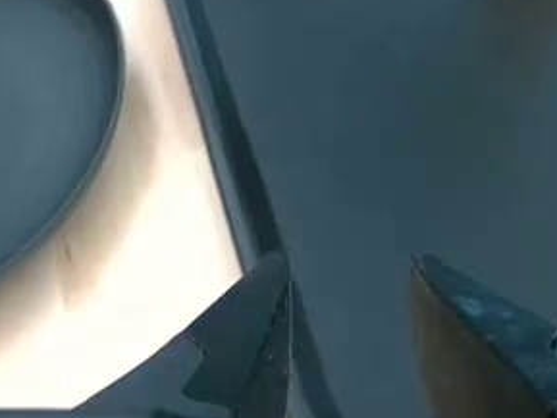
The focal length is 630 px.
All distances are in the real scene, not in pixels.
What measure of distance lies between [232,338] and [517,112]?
298 mm

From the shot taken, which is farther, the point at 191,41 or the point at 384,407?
the point at 191,41

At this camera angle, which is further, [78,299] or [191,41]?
[191,41]

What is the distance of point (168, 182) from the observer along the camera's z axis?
0.330 metres

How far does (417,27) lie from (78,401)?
26.8 centimetres

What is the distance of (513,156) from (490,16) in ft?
0.315

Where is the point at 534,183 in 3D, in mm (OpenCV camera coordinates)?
(130, -13, 313)

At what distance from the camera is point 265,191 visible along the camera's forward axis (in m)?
0.322

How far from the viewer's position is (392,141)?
32.9cm

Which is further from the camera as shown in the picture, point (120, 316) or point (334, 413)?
point (120, 316)

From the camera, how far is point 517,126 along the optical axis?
32.7 cm

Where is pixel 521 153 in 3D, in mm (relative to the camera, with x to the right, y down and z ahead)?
(127, -29, 321)

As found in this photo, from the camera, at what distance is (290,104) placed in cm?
34.3

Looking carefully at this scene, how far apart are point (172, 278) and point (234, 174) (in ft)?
0.192

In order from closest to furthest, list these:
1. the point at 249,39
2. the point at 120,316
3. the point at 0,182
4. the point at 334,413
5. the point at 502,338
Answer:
the point at 502,338
the point at 334,413
the point at 120,316
the point at 0,182
the point at 249,39

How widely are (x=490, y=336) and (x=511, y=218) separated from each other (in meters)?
0.248

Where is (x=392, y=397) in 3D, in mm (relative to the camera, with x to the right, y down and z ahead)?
(50, 82, 275)

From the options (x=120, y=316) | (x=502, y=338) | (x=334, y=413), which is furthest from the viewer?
(x=120, y=316)

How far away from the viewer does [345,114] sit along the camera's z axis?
13.31 inches

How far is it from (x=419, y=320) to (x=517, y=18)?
12.30 inches

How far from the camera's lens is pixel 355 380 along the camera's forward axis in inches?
10.99

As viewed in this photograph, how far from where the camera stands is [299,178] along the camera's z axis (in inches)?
12.75

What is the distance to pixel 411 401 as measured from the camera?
0.273 meters
